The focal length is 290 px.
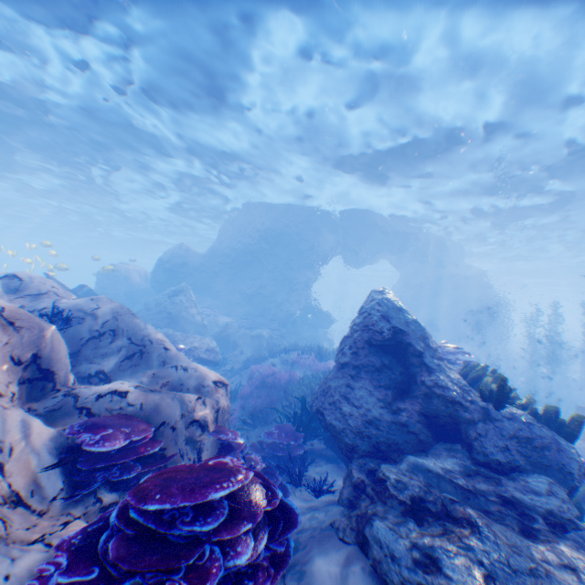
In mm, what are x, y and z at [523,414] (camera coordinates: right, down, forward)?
(3902, 2063, 4945)

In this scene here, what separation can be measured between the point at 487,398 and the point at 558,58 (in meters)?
11.2

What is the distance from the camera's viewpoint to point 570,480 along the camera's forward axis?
4.34m

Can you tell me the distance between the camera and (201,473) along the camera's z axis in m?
2.70

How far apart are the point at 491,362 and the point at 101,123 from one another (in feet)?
102

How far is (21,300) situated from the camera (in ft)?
22.2

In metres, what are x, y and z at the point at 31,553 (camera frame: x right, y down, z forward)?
(-2.04, 2.04, 2.28)

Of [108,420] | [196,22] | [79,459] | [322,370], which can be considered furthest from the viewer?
[322,370]

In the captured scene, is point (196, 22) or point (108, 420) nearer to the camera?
point (108, 420)

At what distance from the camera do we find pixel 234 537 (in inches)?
97.7

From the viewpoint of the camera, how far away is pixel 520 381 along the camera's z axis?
20.7 m

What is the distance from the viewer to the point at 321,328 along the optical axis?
25000 millimetres

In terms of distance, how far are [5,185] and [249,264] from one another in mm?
23716

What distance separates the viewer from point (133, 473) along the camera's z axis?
372 centimetres

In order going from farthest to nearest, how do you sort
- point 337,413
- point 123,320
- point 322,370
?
point 322,370 > point 123,320 > point 337,413

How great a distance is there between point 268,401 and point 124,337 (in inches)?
278

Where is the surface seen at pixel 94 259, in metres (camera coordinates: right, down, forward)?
(-13.90, -2.34, 20.55)

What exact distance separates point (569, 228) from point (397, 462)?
27.1 meters

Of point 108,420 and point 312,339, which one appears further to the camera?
point 312,339

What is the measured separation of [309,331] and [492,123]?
678 inches

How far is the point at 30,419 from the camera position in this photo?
136 inches

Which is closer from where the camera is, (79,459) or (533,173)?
(79,459)

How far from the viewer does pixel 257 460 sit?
548 cm
